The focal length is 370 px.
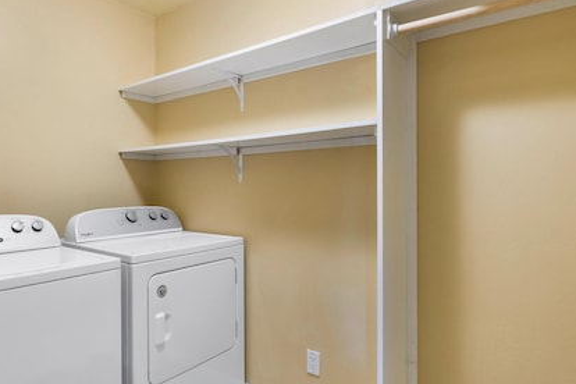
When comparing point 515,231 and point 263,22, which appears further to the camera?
point 263,22

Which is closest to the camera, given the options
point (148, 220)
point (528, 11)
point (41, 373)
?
point (41, 373)

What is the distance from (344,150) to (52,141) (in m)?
1.65

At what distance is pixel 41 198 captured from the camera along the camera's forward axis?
1943mm

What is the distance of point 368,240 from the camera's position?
181 cm

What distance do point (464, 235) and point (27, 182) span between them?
7.11ft

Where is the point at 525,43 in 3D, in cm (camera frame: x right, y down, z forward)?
(83, -53, 151)

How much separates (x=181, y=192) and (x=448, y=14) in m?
1.78

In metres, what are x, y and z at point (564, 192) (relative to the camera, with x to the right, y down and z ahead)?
(0.93, 0.01, 1.46)

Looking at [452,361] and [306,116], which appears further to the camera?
[306,116]

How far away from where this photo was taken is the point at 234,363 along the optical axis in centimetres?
206

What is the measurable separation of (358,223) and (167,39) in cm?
186

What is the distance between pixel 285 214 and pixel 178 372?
95 centimetres

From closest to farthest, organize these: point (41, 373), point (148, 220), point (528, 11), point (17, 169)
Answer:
point (41, 373) → point (528, 11) → point (17, 169) → point (148, 220)

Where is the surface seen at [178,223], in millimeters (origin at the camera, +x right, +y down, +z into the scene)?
(-739, 211, 2407)

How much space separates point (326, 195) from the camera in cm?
193

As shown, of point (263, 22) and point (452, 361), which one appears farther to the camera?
point (263, 22)

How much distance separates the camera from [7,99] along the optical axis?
5.94 ft

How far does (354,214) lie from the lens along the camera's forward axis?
6.09ft

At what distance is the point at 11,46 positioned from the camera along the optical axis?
184cm

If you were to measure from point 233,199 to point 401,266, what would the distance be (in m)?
1.04

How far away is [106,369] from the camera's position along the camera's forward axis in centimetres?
137

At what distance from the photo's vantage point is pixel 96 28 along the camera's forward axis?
2253 millimetres
